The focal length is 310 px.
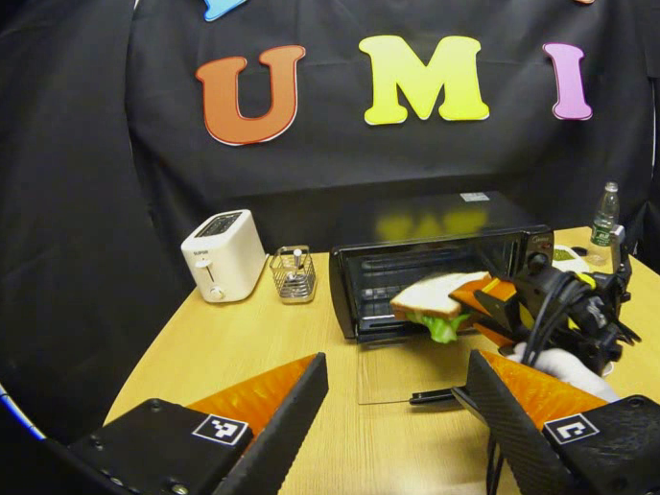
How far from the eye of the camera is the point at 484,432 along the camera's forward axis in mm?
268

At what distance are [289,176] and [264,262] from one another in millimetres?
248

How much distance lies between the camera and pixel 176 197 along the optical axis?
2.683 ft

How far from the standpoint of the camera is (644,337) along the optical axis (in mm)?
276

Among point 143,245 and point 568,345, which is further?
point 143,245

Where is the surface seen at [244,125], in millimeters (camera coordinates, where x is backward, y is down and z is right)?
(-709, -343, -235)

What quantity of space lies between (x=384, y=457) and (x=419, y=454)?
0.133ft

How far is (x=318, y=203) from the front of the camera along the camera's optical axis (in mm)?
771

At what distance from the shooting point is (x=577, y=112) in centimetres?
57.1

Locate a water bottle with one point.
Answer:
[604,213]

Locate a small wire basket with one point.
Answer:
(294, 273)

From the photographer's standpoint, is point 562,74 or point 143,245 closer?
point 562,74

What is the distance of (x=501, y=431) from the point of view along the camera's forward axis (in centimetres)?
8.2

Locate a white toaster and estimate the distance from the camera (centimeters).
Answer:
[224, 254], 56.6 centimeters

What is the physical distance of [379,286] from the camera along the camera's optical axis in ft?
1.69

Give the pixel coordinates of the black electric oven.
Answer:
(436, 254)

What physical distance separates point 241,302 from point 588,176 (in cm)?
102.1

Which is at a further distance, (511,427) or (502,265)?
(502,265)

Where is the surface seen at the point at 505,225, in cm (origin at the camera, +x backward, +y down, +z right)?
(-37.5, -3.2, 24.2)

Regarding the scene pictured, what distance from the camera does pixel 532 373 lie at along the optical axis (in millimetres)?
99

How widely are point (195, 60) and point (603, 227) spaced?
1.11 m
